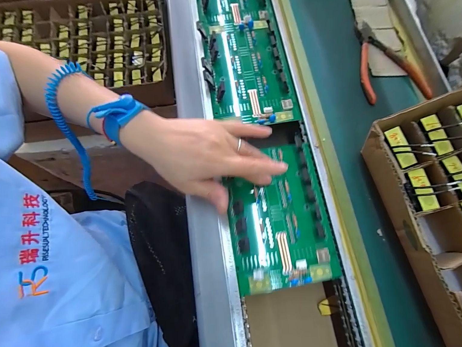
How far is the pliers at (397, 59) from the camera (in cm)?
36.5
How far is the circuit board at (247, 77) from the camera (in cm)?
35.6
